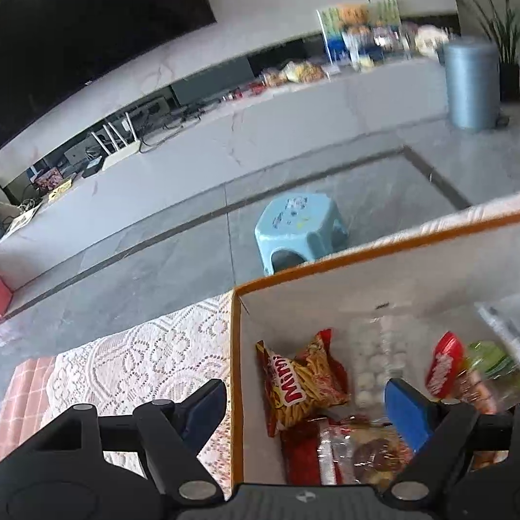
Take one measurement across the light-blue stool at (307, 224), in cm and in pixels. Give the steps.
Physical span ≈ 24.0 cm
Edge pixels: (257, 241), (339, 214)
Span in pixels = √((339 - 257)² + (241 - 214)²) = 86 px
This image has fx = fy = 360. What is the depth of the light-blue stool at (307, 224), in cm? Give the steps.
Depth = focal length × physical span / span in pixels = 360 × 24.0 / 86 = 100.5 cm
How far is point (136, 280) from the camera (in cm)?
124.2
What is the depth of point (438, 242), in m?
0.281
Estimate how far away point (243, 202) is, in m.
1.360
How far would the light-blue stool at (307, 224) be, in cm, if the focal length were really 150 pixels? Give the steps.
Depth = focal length × physical span / span in pixels = 150 × 24.0 / 86 = 41.9 cm
